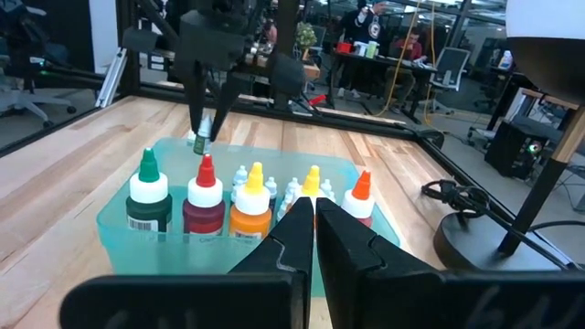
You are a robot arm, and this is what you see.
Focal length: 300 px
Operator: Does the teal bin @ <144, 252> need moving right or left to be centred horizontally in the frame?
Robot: Right
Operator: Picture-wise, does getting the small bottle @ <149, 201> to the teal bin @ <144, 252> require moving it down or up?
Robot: Down
